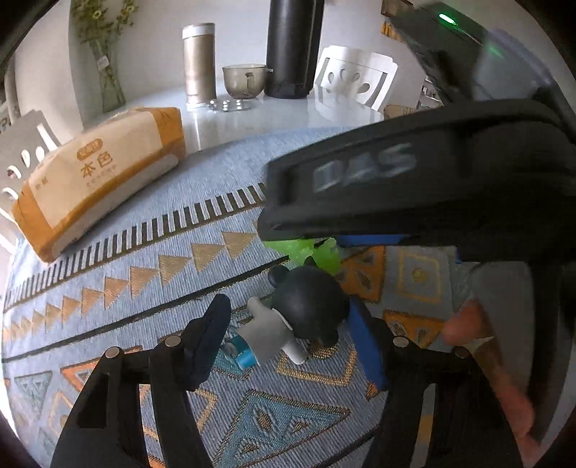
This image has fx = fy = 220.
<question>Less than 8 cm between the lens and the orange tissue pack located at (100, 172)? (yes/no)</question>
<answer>No.</answer>
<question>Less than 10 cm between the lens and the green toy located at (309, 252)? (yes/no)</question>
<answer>No.</answer>
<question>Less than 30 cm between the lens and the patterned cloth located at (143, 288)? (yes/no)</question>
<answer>Yes.</answer>
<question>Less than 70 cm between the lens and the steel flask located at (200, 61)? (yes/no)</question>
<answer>Yes.</answer>
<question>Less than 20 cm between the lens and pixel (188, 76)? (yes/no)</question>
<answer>No.</answer>
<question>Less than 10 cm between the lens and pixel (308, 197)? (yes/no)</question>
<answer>Yes.</answer>
